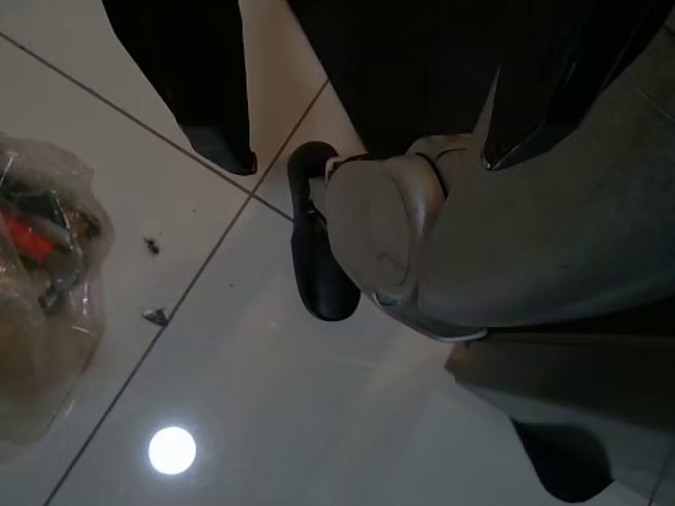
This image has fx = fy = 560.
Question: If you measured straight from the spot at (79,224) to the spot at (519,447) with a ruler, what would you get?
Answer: Approx. 0.530 m

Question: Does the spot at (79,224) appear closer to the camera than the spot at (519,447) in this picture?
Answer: Yes

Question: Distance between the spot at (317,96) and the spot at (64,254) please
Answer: Approx. 0.323 m

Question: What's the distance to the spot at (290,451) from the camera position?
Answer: Approx. 0.579 m

